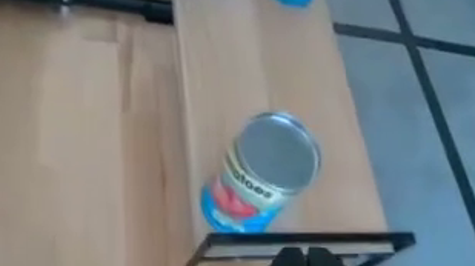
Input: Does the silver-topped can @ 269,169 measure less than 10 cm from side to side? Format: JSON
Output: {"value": true}
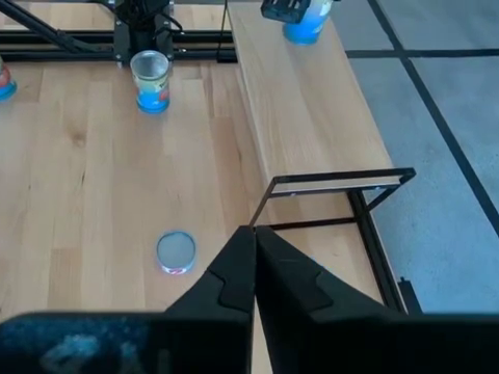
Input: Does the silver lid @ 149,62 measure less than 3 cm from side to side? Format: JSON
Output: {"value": false}
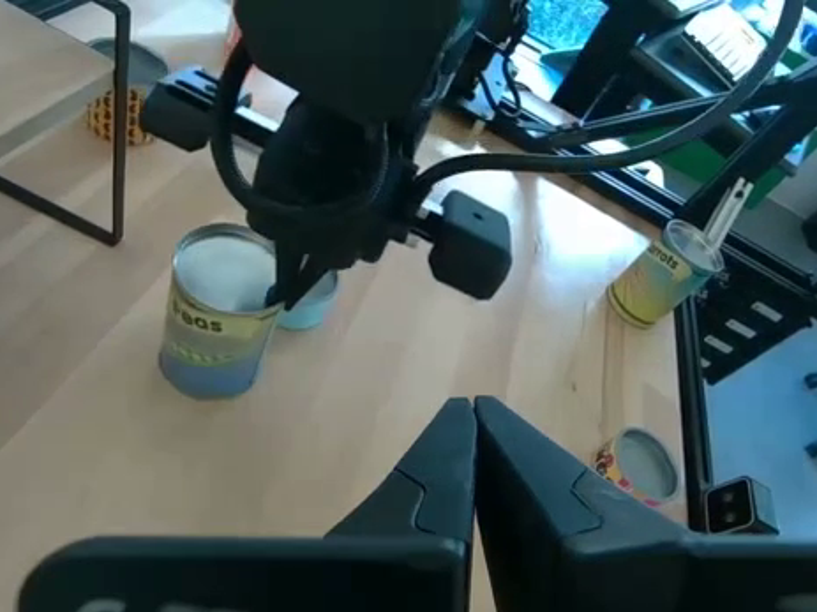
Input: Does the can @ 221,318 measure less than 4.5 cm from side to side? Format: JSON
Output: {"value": false}
